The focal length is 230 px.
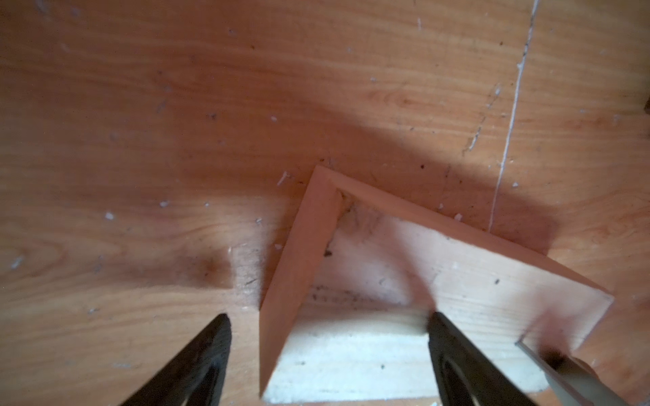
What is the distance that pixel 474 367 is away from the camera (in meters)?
0.067

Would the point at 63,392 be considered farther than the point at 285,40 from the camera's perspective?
Yes

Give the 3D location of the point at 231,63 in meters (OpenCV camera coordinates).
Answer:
(-0.029, -0.037, 0.067)

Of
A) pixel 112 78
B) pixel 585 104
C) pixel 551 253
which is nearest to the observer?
pixel 112 78

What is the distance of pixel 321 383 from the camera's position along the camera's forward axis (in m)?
0.083

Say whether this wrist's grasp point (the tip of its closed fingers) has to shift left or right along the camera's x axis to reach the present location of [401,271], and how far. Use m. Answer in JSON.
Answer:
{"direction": "right", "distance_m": 0.024}

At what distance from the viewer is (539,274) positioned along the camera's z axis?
0.100 metres

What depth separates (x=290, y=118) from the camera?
77 millimetres

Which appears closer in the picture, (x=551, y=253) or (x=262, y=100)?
(x=262, y=100)

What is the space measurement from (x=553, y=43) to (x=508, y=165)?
49 millimetres

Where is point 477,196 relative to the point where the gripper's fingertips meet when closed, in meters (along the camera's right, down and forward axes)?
(0.074, -0.050, 0.019)

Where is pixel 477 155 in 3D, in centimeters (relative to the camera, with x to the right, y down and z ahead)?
(6.8, -1.7, 10.5)

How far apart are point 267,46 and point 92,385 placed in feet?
0.459

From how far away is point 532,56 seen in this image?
9.4cm

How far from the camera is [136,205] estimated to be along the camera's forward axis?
0.241 ft

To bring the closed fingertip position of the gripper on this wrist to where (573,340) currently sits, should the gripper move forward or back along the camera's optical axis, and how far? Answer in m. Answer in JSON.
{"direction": "forward", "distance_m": 0.034}

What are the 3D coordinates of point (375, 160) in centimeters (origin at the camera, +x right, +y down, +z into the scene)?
(1.8, -1.3, 9.1)

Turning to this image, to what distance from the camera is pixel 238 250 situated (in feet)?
0.291

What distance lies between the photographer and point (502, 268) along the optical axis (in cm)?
9.1

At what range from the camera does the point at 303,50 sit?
0.233 ft

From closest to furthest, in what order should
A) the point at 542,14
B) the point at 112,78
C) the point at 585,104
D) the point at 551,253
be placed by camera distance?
1. the point at 112,78
2. the point at 542,14
3. the point at 585,104
4. the point at 551,253

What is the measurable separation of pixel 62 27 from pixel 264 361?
0.107 m

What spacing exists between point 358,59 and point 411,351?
0.347 ft

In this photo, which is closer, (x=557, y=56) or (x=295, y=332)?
(x=295, y=332)

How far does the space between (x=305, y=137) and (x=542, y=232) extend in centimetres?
15.7

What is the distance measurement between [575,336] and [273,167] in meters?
0.185

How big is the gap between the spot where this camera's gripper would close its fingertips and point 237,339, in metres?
0.045
